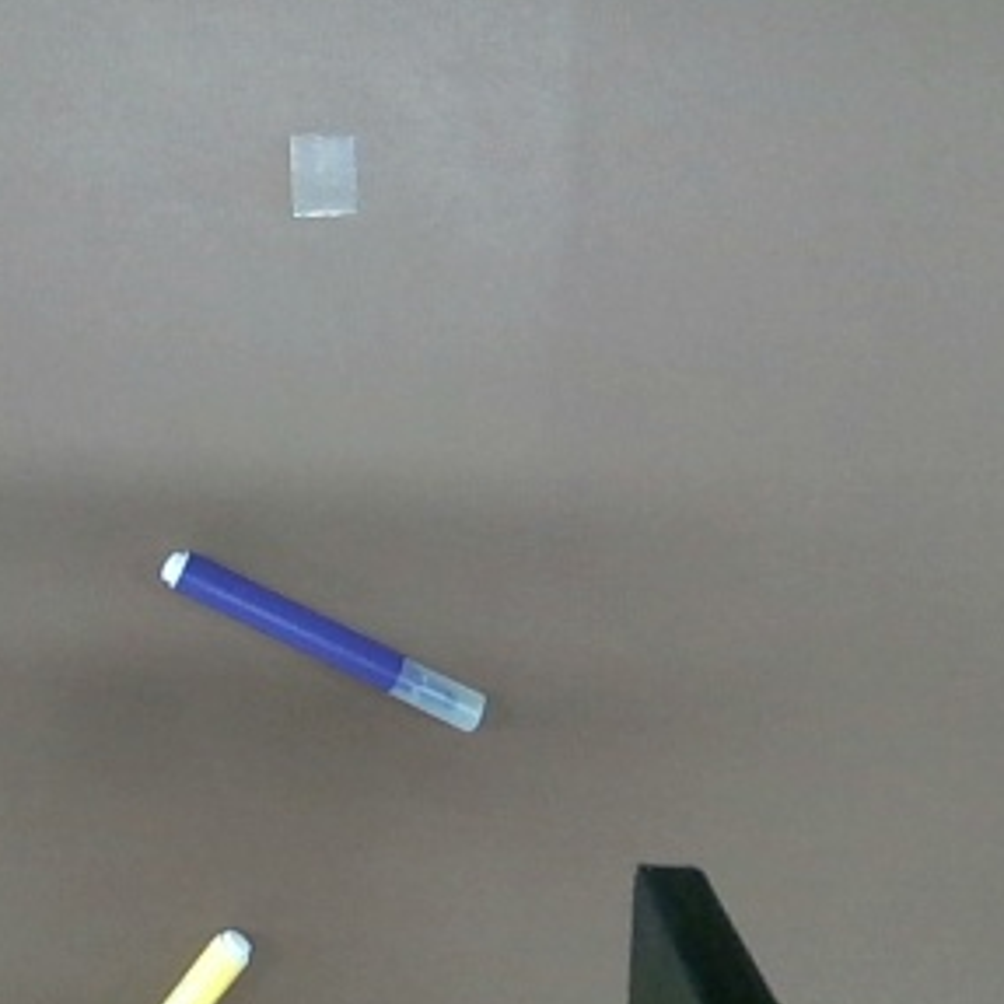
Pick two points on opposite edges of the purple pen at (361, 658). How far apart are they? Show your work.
Real size ≈ 13.6 cm
Opposite edges: (166, 561), (482, 719)
Size in pixels = sqrt((482 - 166)^2 + (719 - 561)^2) = 353 px
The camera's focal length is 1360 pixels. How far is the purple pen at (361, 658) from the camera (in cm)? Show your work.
Distance = focal length * real size / size in pixels = 1360 * 13.6 / 353 = 52.4 cm
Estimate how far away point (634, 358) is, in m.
0.51
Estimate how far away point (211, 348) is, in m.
0.51
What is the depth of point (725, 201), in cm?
50.8
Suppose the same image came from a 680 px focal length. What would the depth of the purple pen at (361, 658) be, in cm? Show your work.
Distance = focal length * real size / size in pixels = 680 * 13.6 / 353 = 26.2 cm
